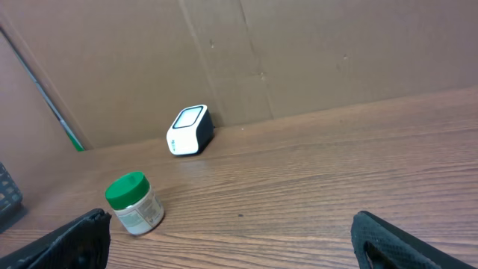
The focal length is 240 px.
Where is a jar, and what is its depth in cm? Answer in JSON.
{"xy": [130, 195], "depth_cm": 36.5}
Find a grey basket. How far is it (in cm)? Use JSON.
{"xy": [12, 204], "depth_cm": 57.9}
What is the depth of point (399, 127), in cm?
43.2
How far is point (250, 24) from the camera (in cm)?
55.6
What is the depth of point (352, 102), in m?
0.57
